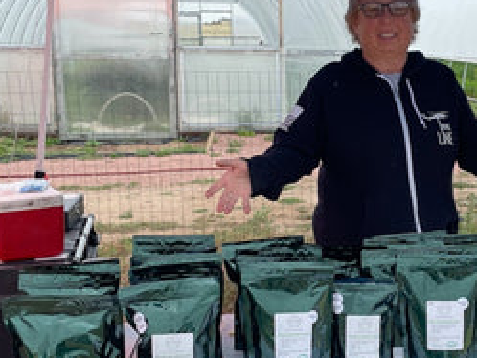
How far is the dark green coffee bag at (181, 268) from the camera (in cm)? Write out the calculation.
Opposite edges: (128, 269), (222, 267)
Real span ~ 18.9 cm
Span in pixels = sqrt((222 - 128)**2 + (269 - 267)**2) = 94 px
Focal length ~ 850 px
Distance = focal length * real span / span in pixels = 850 * 18.9 / 94 = 170.9 cm
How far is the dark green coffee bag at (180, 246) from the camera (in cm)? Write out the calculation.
Opposite edges: (131, 246), (216, 245)
Real span ~ 19.9 cm
Span in pixels = sqrt((216 - 131)**2 + (246 - 245)**2) = 85 px
Distance = focal length * real span / span in pixels = 850 * 19.9 / 85 = 199.0 cm
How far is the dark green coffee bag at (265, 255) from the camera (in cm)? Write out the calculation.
Opposite edges: (242, 241), (242, 350)
Real span ~ 24.7 cm
Span in pixels = 350 - 241 = 109 px
Distance = focal length * real span / span in pixels = 850 * 24.7 / 109 = 192.6 cm
